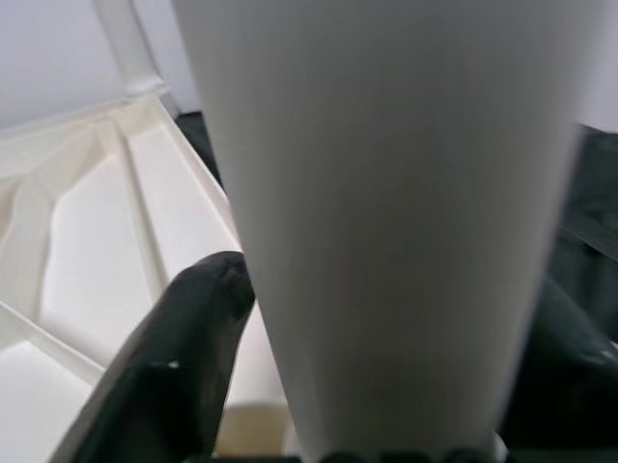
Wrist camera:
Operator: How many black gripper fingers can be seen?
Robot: Two
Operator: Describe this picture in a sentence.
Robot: A blurry grey tapered object fills the middle of the view between two black gripper fingers, with a white molded tray-like surface on the left and something dark on the right.
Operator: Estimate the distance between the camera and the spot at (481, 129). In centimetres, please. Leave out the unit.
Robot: 6.5
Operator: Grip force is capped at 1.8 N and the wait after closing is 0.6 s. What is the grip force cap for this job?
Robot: 1.8 N
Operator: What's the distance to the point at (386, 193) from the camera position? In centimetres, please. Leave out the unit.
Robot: 5.9
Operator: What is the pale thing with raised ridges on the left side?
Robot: It looks like a white molded tray or panel.
